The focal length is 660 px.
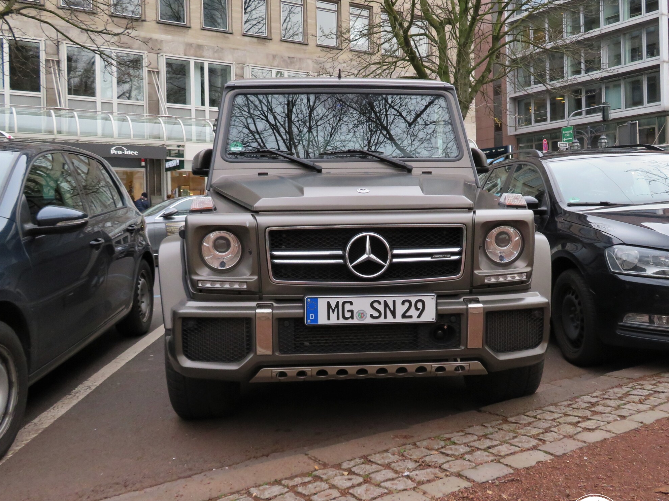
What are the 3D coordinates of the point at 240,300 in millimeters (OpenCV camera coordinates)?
(-461, 244, 3267)

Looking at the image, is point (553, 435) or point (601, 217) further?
point (601, 217)

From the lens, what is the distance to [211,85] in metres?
29.8

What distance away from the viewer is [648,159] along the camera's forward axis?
238 inches

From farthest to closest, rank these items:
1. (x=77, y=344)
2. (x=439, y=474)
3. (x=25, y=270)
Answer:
(x=77, y=344)
(x=25, y=270)
(x=439, y=474)

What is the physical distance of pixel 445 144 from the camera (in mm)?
4480

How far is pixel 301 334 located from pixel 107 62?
1286 cm

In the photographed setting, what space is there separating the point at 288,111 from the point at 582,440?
9.00 feet

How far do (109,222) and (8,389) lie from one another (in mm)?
2174

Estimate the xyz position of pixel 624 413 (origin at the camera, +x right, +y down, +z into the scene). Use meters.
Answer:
(1.61, 0.90, 3.65)

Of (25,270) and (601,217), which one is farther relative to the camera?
(601,217)

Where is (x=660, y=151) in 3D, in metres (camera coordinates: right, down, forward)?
(3.16, -0.96, 6.33)

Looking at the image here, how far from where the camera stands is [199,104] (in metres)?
29.4

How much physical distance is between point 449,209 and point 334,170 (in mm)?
1047

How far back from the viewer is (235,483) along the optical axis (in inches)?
118

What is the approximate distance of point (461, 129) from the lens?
4571 millimetres

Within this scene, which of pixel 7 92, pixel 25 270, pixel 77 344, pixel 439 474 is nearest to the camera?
pixel 439 474

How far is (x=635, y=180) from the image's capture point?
569cm

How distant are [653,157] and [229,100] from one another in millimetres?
4003

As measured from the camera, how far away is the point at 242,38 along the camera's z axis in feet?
99.6

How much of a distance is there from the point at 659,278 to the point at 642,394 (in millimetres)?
835

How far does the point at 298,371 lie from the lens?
10.6ft

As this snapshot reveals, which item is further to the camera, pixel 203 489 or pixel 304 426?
pixel 304 426
